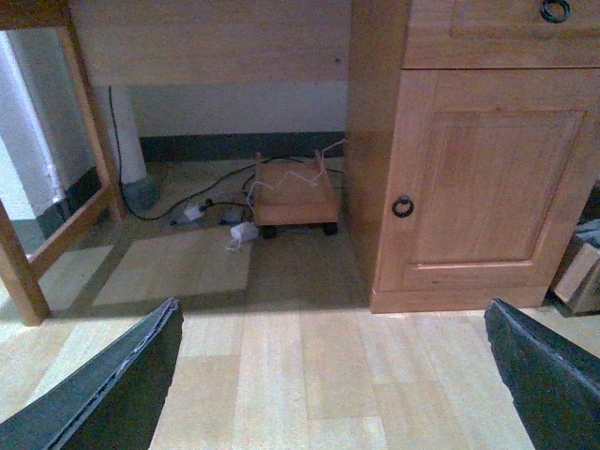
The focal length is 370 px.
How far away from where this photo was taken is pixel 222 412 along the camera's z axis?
25.68 inches

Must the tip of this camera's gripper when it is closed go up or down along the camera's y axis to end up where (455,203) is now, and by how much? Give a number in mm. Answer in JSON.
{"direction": "up", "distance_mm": 73}

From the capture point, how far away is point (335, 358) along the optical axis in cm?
75.7

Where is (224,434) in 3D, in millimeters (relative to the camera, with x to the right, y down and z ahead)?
(-126, 342, 618)

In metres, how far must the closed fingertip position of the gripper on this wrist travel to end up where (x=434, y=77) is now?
0.621

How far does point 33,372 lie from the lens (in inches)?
28.49

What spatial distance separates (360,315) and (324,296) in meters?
0.105

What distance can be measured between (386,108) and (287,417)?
1.925 feet

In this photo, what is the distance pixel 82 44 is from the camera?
104.9 centimetres

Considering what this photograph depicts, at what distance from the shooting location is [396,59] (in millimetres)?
640

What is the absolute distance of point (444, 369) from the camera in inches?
28.73

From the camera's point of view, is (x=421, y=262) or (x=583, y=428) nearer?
(x=583, y=428)

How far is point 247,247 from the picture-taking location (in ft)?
3.697

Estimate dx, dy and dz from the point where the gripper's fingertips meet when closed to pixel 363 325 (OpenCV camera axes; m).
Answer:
(0.134, 0.193, 0.738)

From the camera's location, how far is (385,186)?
2.383ft

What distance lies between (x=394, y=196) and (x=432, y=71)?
229 millimetres

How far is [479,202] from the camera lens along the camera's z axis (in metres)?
0.728

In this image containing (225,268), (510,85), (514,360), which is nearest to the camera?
(514,360)

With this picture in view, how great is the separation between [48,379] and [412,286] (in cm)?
74.9

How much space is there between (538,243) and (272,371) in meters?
0.612

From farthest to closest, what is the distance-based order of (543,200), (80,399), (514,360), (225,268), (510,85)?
(225,268) > (543,200) > (510,85) > (514,360) > (80,399)

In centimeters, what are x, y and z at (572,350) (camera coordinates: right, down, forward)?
(5.7, 2.5, 7.7)

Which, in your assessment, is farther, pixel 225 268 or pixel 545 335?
pixel 225 268

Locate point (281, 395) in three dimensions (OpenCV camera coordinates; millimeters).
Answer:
(-34, 304, 683)

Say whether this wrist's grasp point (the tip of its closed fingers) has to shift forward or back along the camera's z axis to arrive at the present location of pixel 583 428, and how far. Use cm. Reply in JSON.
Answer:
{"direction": "back", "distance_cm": 3.0}

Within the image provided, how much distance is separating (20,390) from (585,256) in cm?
110.9

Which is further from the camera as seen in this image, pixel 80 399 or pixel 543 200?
pixel 543 200
